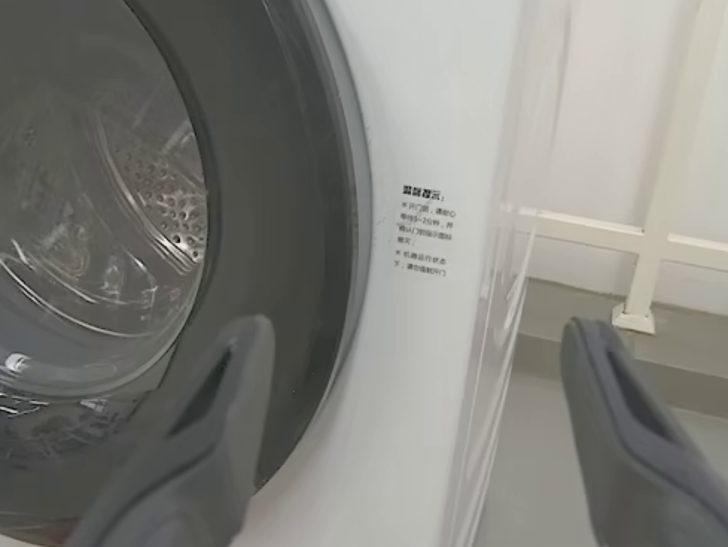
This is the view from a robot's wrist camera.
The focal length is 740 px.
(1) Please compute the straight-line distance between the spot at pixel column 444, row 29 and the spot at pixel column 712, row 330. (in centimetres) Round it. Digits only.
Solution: 115
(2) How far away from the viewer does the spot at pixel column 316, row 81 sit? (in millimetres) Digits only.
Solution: 340
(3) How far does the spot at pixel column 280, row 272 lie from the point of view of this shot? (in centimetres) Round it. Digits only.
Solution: 38
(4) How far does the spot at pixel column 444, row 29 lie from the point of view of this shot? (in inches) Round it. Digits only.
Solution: 14
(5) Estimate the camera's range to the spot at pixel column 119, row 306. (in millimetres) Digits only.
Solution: 516
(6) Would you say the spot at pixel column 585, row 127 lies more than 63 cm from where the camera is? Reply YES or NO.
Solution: YES
